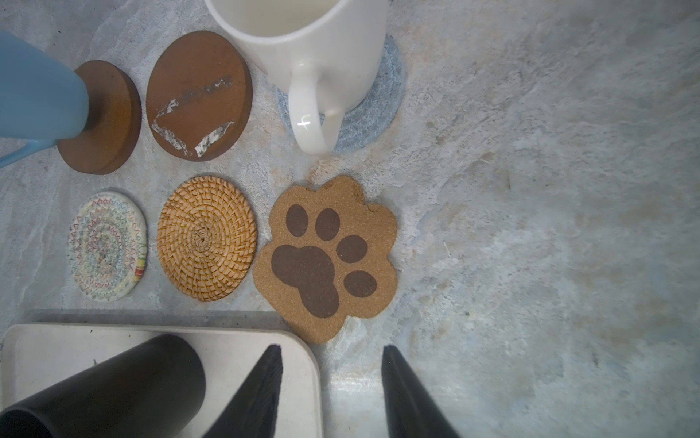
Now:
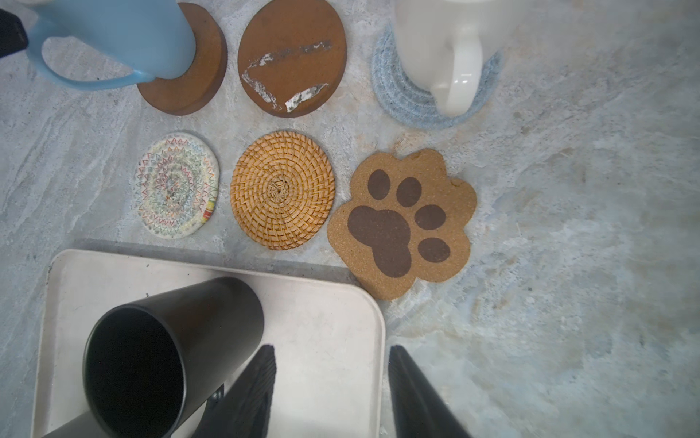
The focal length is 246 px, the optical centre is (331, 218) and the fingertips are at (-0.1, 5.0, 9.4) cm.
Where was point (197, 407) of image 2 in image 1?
out of view
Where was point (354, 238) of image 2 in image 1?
[279, 280]
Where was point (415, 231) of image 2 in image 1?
[339, 266]
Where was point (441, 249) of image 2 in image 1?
[367, 282]
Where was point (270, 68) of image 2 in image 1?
[177, 114]
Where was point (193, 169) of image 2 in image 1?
[120, 227]
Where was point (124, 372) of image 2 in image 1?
out of view
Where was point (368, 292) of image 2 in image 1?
[299, 337]
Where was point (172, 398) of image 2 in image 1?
out of view
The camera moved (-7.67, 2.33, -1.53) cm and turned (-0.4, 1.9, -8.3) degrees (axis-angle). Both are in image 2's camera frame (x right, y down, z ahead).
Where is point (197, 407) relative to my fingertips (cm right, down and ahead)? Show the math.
Same point in image 1: out of view, so can't triangulate
Estimated depth ~ 15.8 cm
Right of the camera ~ -8.6 cm
Down from the camera ~ 11.4 cm
Offset = (right, down, depth) - fingertips = (-8.6, 11.4, 15.8) - (-0.1, 5.0, 9.4) = (-8.5, 6.4, 6.4) cm
Between the fingers? no
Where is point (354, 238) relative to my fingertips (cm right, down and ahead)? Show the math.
Same point in image 1: (279, 280)
Lens distortion: small
With the camera's turn undone = (279, 280) rotated by (0.4, -1.9, 8.3) degrees = (262, 270)
Shift in x = 262 - 354 = -92 px
Pixels from centre = 262 - 331 = -69 px
Depth = (focal length * move right - pixels from centre * move ahead) / shift = (246 * (-7.67) - (-69) * (-1.53)) / (-92) = (-1886.82 - 105.57) / (-92) = -1992.39 / (-92) = 21.7 cm
Right of the camera = (x - centre x) * depth / focal length = (354 - 331) * 21.7 / 246 = 2.0 cm
Down from the camera = (y - centre y) * depth / focal length = (238 - 218) * 21.7 / 246 = 1.8 cm
Offset = (right, down, depth) - fingertips = (2.0, 1.8, 21.7) - (-0.1, 5.0, 9.4) = (2.1, -3.2, 12.3) cm
Between the fingers? no
